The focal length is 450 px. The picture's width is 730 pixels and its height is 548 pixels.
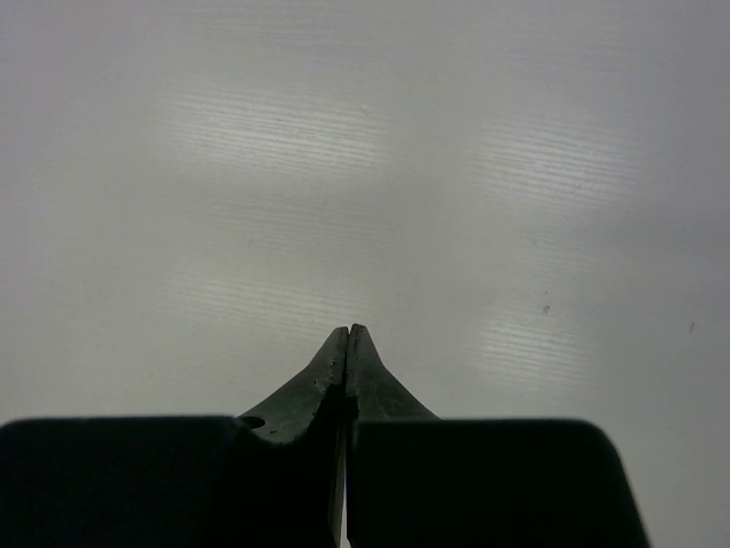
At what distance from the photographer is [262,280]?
32.3 centimetres

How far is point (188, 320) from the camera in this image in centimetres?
33.9

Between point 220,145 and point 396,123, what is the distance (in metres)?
0.121

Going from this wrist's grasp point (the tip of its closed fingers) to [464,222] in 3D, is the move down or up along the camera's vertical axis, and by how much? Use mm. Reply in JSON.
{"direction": "up", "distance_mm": 55}

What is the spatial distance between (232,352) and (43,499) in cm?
32.0

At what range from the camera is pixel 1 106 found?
1.077 ft

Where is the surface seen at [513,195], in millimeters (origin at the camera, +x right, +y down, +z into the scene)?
(93, -52, 285)

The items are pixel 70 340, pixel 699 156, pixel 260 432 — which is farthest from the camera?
pixel 70 340

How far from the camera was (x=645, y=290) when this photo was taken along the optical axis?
0.284m

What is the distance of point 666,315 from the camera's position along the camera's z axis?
0.935 ft

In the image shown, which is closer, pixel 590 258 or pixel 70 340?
pixel 590 258

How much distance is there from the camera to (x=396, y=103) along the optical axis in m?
0.285

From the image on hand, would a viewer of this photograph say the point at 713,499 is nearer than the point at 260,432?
No

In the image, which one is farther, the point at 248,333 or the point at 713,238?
the point at 248,333

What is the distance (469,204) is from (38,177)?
317mm

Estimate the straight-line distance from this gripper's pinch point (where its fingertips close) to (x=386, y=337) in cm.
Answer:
17.0

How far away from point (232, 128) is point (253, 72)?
3.9cm

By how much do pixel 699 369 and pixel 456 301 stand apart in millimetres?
162

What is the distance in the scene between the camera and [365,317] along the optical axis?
316 millimetres

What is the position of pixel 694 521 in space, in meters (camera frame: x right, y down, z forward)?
(0.226, 0.168, 0.308)

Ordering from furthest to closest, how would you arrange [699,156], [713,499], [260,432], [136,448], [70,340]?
[70,340]
[713,499]
[699,156]
[260,432]
[136,448]

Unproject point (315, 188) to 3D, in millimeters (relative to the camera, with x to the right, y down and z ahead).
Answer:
(-35, -59, 304)

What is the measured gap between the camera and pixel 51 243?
1.129ft

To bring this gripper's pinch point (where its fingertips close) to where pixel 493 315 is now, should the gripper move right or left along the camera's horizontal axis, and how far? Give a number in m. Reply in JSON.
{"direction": "right", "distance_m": 0.090}

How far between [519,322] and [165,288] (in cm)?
25.6

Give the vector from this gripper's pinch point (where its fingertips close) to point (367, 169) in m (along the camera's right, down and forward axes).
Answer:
(0.006, -0.090, 0.147)

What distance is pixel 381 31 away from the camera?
0.914ft
